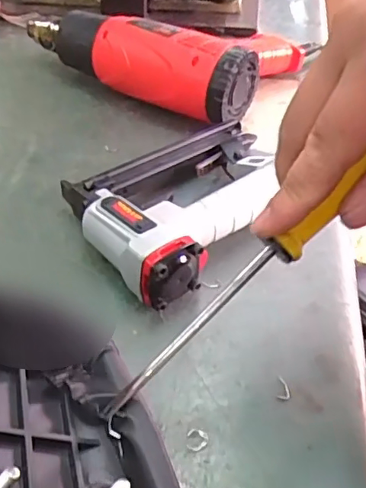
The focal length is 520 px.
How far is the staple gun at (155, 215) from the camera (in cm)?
40.5
